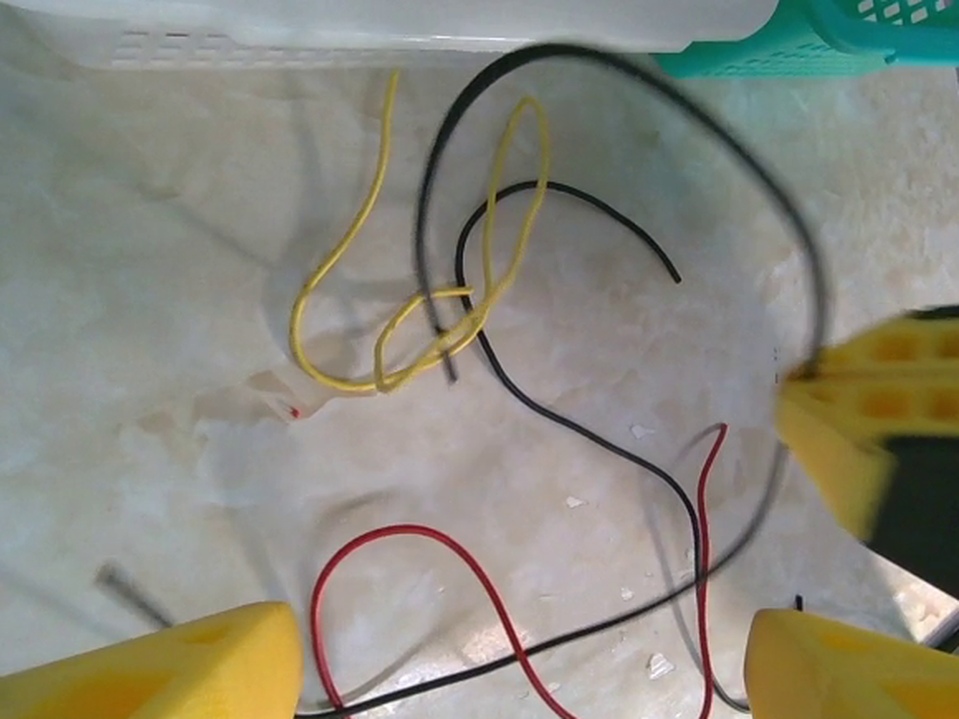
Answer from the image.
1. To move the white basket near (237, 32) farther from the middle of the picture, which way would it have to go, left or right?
left
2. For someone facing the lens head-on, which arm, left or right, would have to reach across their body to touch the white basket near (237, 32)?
left
